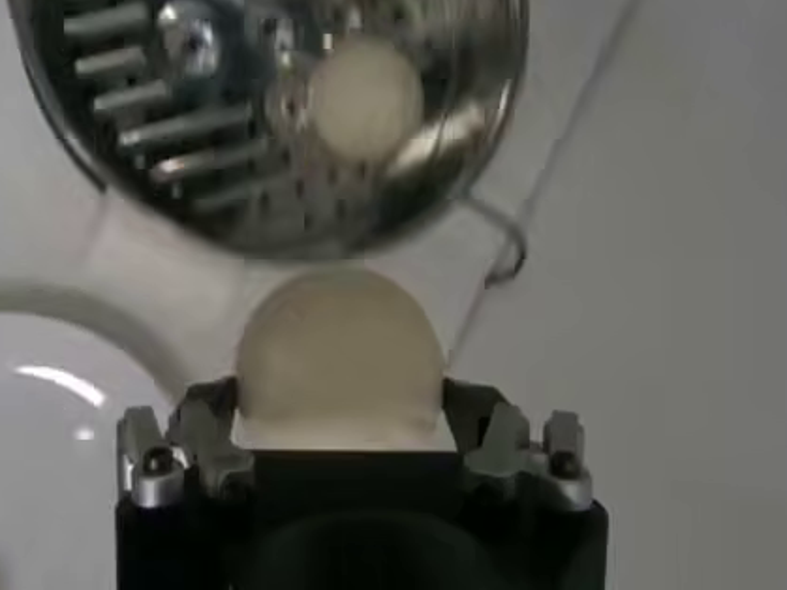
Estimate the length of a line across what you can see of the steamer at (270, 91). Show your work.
True span ≈ 27.8 cm
Endpoints: (34, 91), (517, 91)
Span in the image = 517 − 34 = 483 px
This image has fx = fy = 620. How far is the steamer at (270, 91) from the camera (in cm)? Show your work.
Distance from the camera = focal length × true span / span in the image = 620 × 27.8 / 483 = 35.7 cm
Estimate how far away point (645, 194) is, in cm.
70.3
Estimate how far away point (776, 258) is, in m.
0.780
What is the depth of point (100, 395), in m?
0.485
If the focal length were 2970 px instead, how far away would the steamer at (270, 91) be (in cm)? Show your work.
Distance from the camera = focal length × true span / span in the image = 2970 × 27.8 / 483 = 170.9 cm
